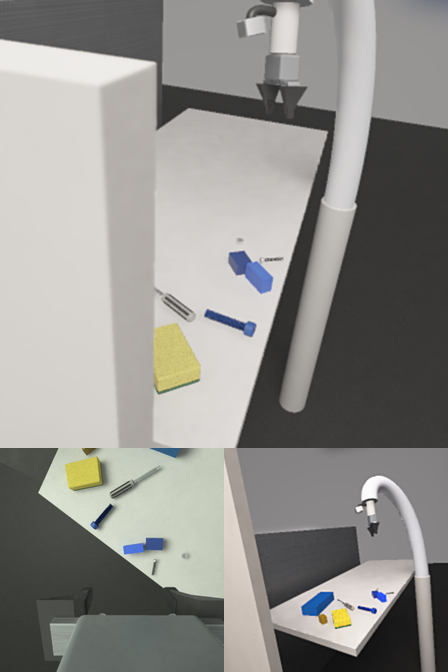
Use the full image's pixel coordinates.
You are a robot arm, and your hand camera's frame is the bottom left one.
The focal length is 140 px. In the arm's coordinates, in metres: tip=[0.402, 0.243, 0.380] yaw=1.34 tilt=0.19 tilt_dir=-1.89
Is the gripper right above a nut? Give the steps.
Nut: at (186, 556)
Spot straight below the gripper: (138, 549)
Offset right in the picture ~ 0.134 m
Offset up in the picture ~ -0.024 m
Picture right, in the arm's axes = (cos(yaw), sin(yaw)) = (cos(1.34), sin(1.34)) = (0.229, 0.973)
Picture up, in the arm's axes = (-sin(yaw), cos(yaw)) = (-0.973, 0.229)
Move = offset right * picture right + offset up * picture up = 0.134 * (0.229, 0.973) + (-0.024) * (-0.973, 0.229) = (0.054, 0.125) m
New position = tip + move = (0.402, 0.243) + (0.054, 0.125) = (0.456, 0.368) m
Distance to move = sqrt(0.054**2 + 0.125**2) = 0.136 m
Lined up (within 0.02 m)? 0.136 >= 0.02, so no
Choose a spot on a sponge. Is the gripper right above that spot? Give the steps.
Sponge: at (84, 474)
Spot straight below the gripper: (138, 549)
Offset right in the picture ~ -0.155 m
Offset up in the picture ~ 0.211 m
Picture right, in the arm's axes = (cos(yaw), sin(yaw)) = (cos(1.34), sin(1.34)) = (0.229, 0.973)
Picture up, in the arm's axes = (-sin(yaw), cos(yaw)) = (-0.973, 0.229)
Move = offset right * picture right + offset up * picture up = -0.155 * (0.229, 0.973) + 0.211 * (-0.973, 0.229) = (-0.241, -0.102) m
New position = tip + move = (0.402, 0.243) + (-0.241, -0.102) = (0.161, 0.141) m
Distance to move = sqrt((-0.241)**2 + (-0.102)**2) = 0.262 m
Lined up (within 0.02 m)? 0.262 >= 0.02, so no
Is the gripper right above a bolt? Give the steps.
Bolt: at (154, 566)
Spot straight below the gripper: (138, 549)
Offset right in the picture ~ 0.046 m
Offset up in the picture ~ -0.056 m
Picture right, in the arm's axes = (cos(yaw), sin(yaw)) = (cos(1.34), sin(1.34)) = (0.229, 0.973)
Picture up, in the arm's axes = (-sin(yaw), cos(yaw)) = (-0.973, 0.229)
Move = offset right * picture right + offset up * picture up = 0.046 * (0.229, 0.973) + (-0.056) * (-0.973, 0.229) = (0.065, 0.032) m
New position = tip + move = (0.402, 0.243) + (0.065, 0.032) = (0.467, 0.275) m
Distance to move = sqrt(0.065**2 + 0.032**2) = 0.072 m
Lined up (within 0.02 m)? 0.072 >= 0.02, so no
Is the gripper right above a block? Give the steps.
Block: at (133, 548)
Spot straight below the gripper: (138, 549)
Offset right in the picture ~ -0.015 m
Offset up in the picture ~ 0.002 m
Picture right, in the arm's axes = (cos(yaw), sin(yaw)) = (cos(1.34), sin(1.34)) = (0.229, 0.973)
Picture up, in the arm's axes = (-sin(yaw), cos(yaw)) = (-0.973, 0.229)
Move = offset right * picture right + offset up * picture up = -0.015 * (0.229, 0.973) + 0.002 * (-0.973, 0.229) = (-0.005, -0.014) m
New position = tip + move = (0.402, 0.243) + (-0.005, -0.014) = (0.397, 0.229) m
Distance to move = sqrt((-0.005)**2 + (-0.014)**2) = 0.015 m
Lined up (within 0.02 m)? 0.015 < 0.02, so yes
